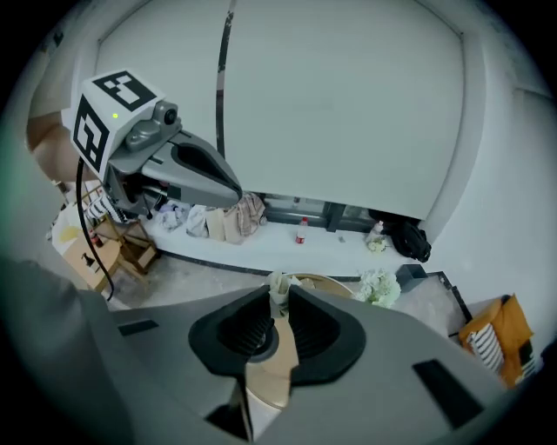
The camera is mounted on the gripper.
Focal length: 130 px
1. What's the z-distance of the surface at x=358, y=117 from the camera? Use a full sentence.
Measured from the camera, the surface at x=358, y=117 is 56.0 cm away.
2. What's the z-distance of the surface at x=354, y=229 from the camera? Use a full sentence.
Measured from the camera, the surface at x=354, y=229 is 113.4 cm away.
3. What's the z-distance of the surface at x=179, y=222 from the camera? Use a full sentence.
Measured from the camera, the surface at x=179, y=222 is 94.2 cm away.
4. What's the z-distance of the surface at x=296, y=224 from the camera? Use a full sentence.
Measured from the camera, the surface at x=296, y=224 is 111.5 cm away.
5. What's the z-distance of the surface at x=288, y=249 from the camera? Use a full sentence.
Measured from the camera, the surface at x=288, y=249 is 90.7 cm away.
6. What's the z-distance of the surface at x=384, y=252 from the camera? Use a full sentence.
Measured from the camera, the surface at x=384, y=252 is 93.9 cm away.
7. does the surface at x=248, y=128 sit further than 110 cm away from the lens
no
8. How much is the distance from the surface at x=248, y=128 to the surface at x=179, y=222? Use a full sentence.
The direct distance between the surface at x=248, y=128 and the surface at x=179, y=222 works out to 89.9 cm.
